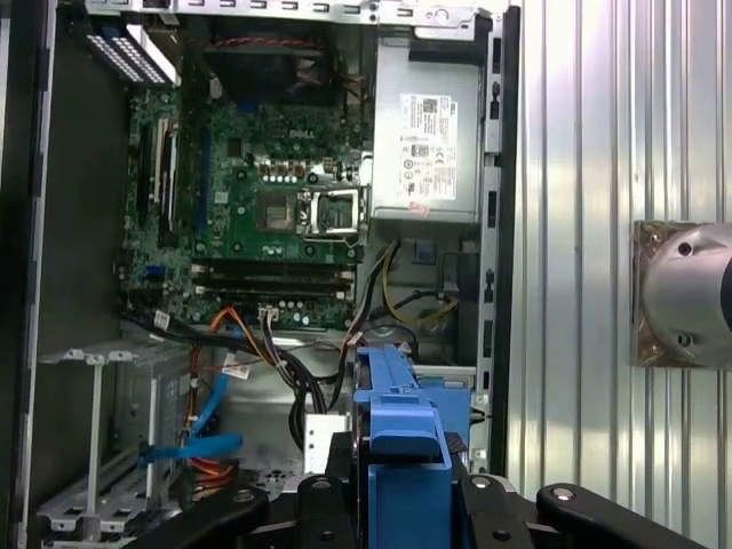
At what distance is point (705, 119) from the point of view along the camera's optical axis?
1.646ft

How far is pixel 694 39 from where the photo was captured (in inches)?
19.87

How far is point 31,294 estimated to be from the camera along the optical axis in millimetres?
315

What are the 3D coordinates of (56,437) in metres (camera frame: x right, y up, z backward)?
(-0.241, -0.124, -0.353)

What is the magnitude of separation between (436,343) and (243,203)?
0.25m

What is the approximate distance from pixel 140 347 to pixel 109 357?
0.192 ft

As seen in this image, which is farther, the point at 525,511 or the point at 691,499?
the point at 691,499

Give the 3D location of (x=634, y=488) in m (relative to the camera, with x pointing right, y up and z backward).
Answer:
(0.296, -0.229, -0.490)

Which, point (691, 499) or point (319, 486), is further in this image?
point (691, 499)

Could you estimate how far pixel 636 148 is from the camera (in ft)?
1.64

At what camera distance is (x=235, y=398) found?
480 mm

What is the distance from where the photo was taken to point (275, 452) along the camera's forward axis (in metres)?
0.48

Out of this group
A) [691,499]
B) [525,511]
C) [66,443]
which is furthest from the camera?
[691,499]

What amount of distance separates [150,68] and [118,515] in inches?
15.34

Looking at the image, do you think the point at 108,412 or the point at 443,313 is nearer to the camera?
the point at 443,313

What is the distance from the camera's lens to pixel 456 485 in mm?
118

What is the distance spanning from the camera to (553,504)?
0.351 ft

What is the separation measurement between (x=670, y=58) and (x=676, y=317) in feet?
0.96

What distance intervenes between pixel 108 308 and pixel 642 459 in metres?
0.58

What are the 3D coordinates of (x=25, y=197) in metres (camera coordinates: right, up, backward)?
(-0.234, 0.057, -0.312)

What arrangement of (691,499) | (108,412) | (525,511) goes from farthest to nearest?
(691,499) → (108,412) → (525,511)

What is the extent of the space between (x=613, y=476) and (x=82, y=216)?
0.59 metres

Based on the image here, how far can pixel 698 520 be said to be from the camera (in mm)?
490
